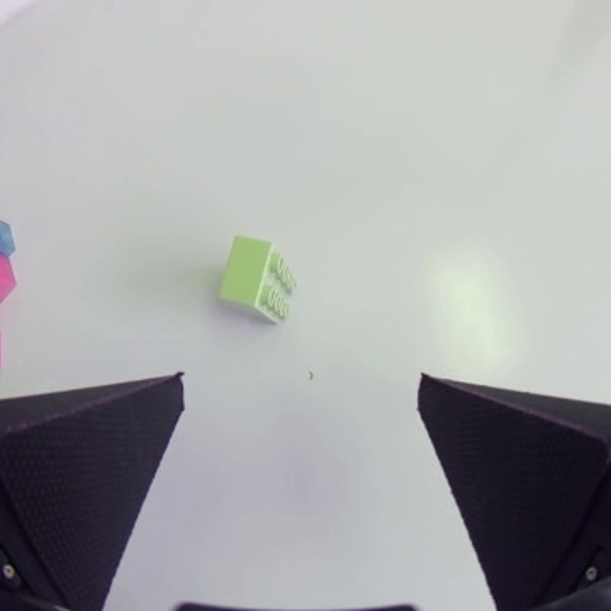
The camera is 22.8 centimeters above the work surface.
